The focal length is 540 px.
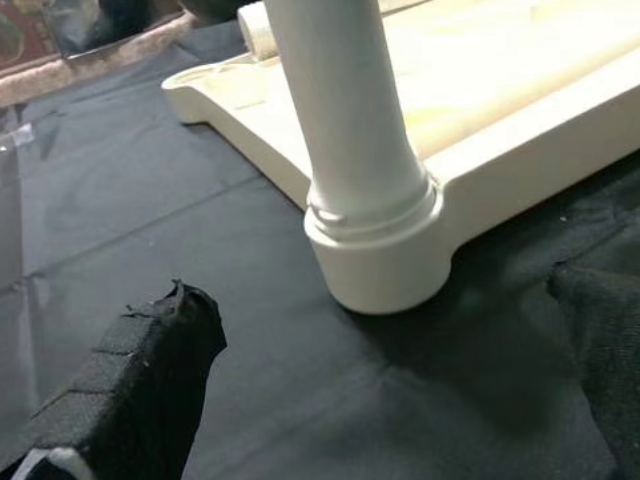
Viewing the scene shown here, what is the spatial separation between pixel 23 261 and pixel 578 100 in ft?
1.00

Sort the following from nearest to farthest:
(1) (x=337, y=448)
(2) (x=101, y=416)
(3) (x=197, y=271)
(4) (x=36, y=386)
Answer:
(2) (x=101, y=416)
(1) (x=337, y=448)
(4) (x=36, y=386)
(3) (x=197, y=271)

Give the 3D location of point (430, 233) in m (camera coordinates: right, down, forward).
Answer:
(0.038, -0.002, 0.185)

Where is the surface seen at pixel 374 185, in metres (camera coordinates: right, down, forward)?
(0.017, -0.017, 0.170)

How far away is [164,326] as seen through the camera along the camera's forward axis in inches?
3.24

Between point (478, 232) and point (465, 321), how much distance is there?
0.139 ft

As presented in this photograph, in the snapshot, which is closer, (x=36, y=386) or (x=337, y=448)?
(x=337, y=448)

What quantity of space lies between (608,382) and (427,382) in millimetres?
96

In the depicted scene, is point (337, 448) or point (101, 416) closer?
point (101, 416)

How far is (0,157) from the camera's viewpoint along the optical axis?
20.93 inches

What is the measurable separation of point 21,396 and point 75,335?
34mm

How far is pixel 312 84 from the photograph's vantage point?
153 mm

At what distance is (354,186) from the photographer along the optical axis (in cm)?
17.1

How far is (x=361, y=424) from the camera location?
16.7cm

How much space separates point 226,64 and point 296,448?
1.239ft

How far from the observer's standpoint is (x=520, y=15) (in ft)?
1.28

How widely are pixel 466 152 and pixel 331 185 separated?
63 mm

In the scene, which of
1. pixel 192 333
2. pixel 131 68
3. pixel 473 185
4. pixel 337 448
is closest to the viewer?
pixel 192 333

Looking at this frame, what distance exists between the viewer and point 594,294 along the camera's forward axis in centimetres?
8.7

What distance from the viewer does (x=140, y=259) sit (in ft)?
0.96

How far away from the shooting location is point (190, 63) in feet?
2.20

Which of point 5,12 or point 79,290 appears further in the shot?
point 5,12

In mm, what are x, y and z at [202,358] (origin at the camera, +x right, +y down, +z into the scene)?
(-20, 20, 96)
